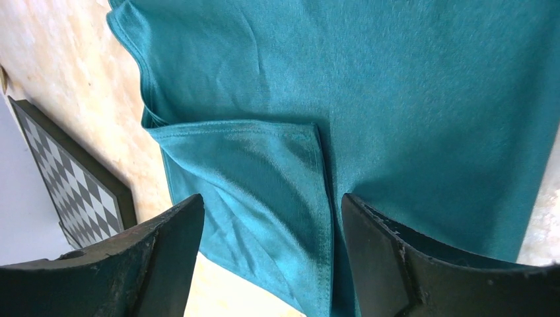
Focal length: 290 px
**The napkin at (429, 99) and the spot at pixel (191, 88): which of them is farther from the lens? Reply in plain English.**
The spot at pixel (191, 88), by depth.

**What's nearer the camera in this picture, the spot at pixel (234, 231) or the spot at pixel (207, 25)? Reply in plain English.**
It looks like the spot at pixel (207, 25) is nearer.

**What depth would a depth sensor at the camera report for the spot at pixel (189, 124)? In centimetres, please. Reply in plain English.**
Approximately 18.5 cm.

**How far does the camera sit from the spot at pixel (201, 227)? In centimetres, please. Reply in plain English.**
I'd estimate 14.2 cm.

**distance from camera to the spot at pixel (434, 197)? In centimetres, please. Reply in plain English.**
12.3 cm or so.

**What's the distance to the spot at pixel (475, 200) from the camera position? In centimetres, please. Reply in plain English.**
11.3 cm, roughly.

